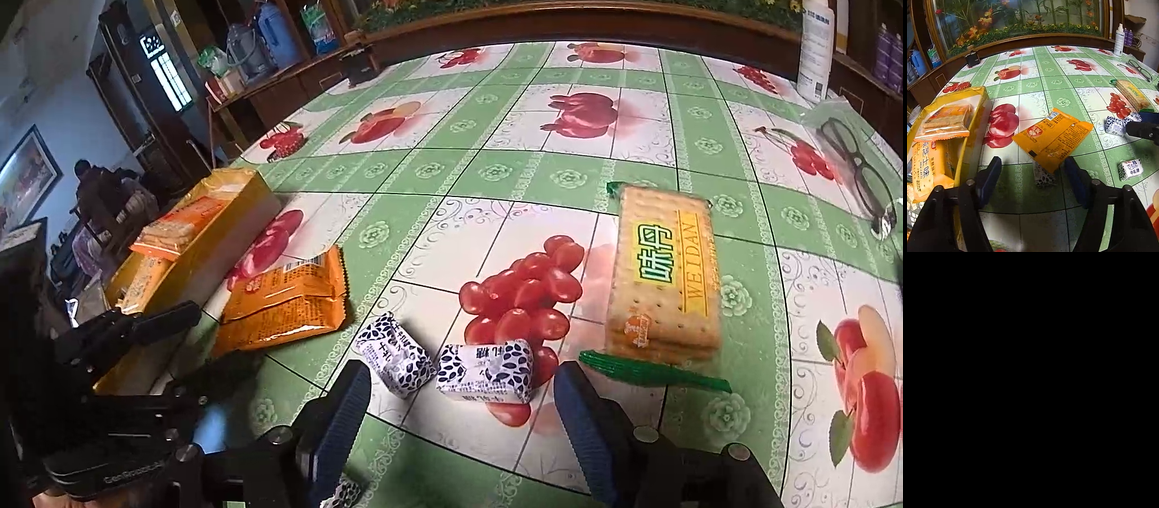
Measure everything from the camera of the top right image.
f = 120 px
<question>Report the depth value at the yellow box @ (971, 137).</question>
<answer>120 mm.</answer>
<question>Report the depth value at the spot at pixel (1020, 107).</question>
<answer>196 mm.</answer>
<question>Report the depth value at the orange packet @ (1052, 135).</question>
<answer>140 mm.</answer>
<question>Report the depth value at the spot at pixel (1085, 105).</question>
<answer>183 mm.</answer>
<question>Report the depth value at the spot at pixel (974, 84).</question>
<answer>285 mm.</answer>
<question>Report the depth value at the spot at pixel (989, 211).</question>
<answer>98 mm.</answer>
